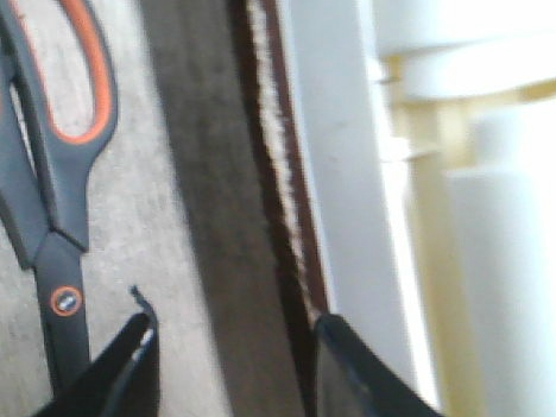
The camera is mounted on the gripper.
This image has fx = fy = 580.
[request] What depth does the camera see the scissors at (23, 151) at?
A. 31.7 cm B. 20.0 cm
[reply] B
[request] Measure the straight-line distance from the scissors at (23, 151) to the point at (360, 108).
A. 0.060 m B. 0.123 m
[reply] B
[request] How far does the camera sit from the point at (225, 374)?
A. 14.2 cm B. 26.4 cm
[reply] B
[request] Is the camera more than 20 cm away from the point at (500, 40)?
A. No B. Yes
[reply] A
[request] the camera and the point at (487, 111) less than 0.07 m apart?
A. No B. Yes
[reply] A
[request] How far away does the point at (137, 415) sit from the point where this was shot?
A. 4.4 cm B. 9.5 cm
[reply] B
